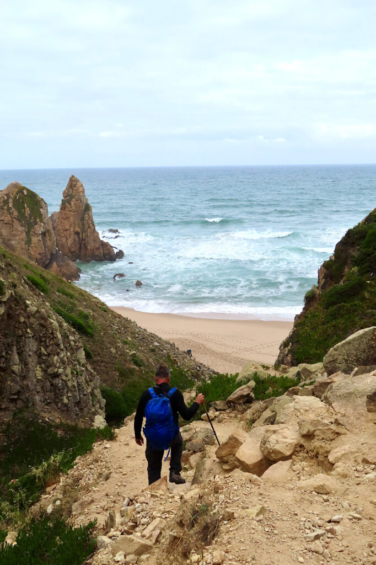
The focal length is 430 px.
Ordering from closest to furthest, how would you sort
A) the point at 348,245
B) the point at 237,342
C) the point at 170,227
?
the point at 348,245 < the point at 237,342 < the point at 170,227

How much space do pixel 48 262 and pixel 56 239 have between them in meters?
9.99

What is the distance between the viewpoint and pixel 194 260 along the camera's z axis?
52.6 metres

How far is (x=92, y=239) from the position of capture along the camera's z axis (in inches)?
2073

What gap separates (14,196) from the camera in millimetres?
41188

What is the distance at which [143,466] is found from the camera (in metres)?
9.05

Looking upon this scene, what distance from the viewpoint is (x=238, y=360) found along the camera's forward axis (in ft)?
85.6

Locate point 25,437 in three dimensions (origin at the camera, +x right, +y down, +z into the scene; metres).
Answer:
(-3.86, 3.68, 10.15)

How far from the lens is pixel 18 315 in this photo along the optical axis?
1119 centimetres

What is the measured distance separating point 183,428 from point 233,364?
14.8 metres

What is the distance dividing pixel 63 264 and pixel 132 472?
38.1 metres

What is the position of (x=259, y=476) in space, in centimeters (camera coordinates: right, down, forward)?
(114, 307, 675)

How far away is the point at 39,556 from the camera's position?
19.5 feet

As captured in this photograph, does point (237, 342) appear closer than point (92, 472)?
No

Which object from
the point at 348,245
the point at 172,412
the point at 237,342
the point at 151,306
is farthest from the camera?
the point at 151,306

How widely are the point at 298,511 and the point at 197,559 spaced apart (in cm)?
140

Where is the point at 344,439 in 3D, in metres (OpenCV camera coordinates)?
(2.50, 2.51, 6.84)

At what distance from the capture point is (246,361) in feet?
84.2

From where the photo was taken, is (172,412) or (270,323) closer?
(172,412)

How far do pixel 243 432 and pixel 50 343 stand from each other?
6.34m

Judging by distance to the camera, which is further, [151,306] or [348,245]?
[151,306]

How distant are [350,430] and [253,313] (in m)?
28.0

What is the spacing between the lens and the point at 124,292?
137ft
